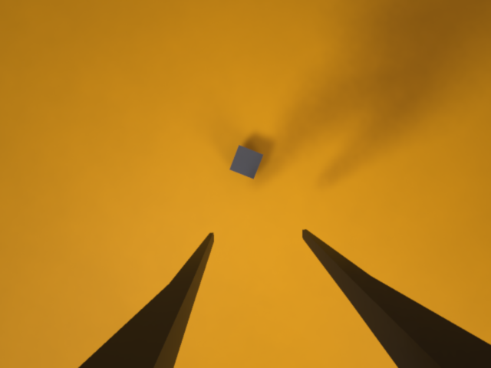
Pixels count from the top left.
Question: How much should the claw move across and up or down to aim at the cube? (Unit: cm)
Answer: Left 0.7 centimeters, up 5.0 centimeters

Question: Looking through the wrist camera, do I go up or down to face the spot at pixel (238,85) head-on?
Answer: Up

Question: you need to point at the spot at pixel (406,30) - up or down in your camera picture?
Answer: Up

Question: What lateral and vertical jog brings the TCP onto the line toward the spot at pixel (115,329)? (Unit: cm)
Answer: Left 14.4 centimeters, down 12.4 centimeters

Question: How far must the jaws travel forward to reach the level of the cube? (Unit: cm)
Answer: 3.0 centimeters

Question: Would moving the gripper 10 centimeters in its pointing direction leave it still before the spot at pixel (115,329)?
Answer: No

